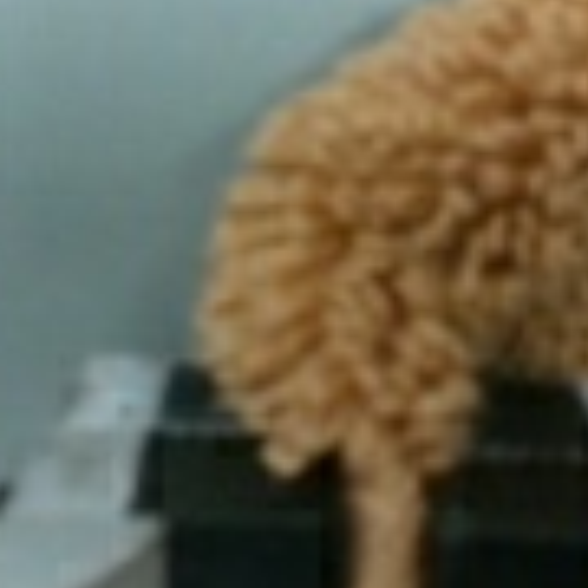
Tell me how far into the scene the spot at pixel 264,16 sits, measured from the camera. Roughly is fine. Around 9 cm
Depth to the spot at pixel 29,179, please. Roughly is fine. Around 9 cm
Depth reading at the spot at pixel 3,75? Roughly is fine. Around 9 cm
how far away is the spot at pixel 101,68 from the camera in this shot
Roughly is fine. Around 9 cm
